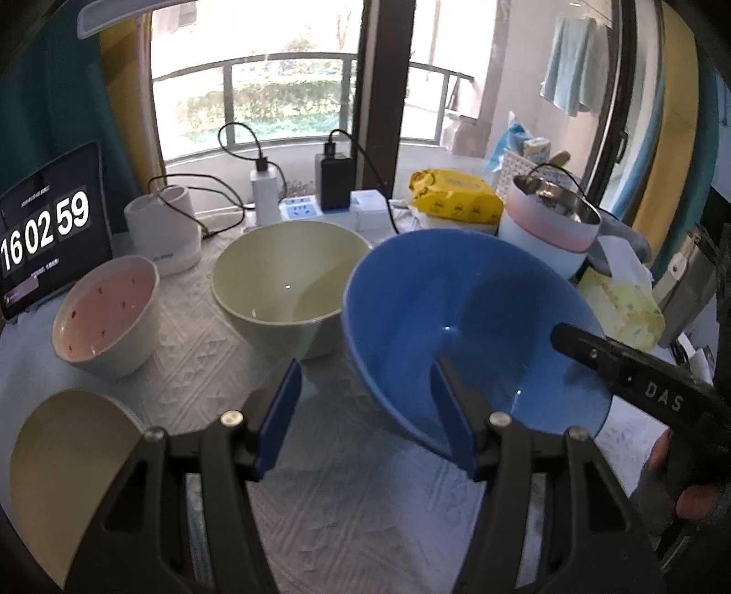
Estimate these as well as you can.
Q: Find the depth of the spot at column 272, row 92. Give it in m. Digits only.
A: 1.34
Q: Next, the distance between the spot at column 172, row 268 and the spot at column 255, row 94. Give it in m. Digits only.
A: 1.65
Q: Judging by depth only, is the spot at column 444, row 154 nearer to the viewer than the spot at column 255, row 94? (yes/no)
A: No.
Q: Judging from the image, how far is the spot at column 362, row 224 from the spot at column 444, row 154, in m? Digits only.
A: 1.88
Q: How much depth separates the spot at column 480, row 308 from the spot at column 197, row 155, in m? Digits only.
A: 1.21
